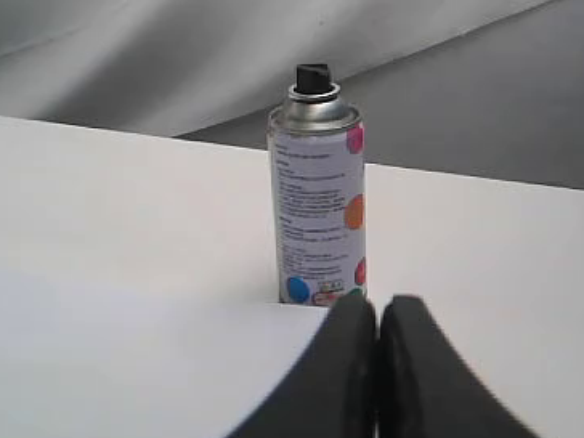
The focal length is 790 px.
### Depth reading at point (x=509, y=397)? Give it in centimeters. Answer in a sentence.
It's 44.2 cm away.

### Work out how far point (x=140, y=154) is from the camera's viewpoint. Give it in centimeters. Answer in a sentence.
It's about 79.7 cm away.

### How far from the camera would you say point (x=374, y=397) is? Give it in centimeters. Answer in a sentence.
Its depth is about 10.2 cm.

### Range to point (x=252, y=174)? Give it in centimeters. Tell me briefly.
Close to 74.0 cm.

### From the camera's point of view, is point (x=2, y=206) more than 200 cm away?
no

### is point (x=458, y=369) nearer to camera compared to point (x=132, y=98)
yes

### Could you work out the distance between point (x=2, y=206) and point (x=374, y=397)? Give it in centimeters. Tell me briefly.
Approximately 65.1 cm.

